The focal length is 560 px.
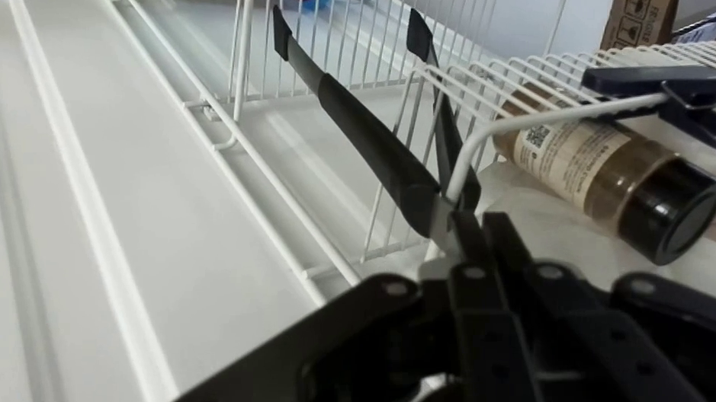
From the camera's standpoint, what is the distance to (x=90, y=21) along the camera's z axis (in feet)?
1.725

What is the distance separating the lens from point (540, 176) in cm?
27.1

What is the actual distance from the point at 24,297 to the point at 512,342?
24.3 centimetres

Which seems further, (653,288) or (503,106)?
(503,106)

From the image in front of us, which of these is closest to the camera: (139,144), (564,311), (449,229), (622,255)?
(564,311)

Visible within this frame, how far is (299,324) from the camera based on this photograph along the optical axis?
109 mm

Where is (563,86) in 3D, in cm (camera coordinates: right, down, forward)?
(9.2, -5.1, 24.5)

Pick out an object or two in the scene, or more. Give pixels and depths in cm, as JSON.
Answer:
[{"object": "brown jar", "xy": [597, 167], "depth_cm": 24.3}, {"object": "top basket", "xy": [551, 116], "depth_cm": 20.2}, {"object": "dark clip", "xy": [650, 83], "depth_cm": 23.9}]

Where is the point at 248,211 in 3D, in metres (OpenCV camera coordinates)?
(-0.063, 0.006, 0.325)

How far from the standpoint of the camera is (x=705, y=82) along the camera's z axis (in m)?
0.229

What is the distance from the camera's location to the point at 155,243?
0.968 feet

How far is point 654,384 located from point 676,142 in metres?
0.211

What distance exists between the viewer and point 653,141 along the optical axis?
0.791ft

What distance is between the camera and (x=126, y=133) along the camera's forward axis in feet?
1.237

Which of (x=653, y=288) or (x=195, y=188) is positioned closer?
(x=653, y=288)

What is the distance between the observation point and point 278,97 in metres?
0.465

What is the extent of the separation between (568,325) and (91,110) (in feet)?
1.245

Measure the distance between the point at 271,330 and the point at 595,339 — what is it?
0.185 m
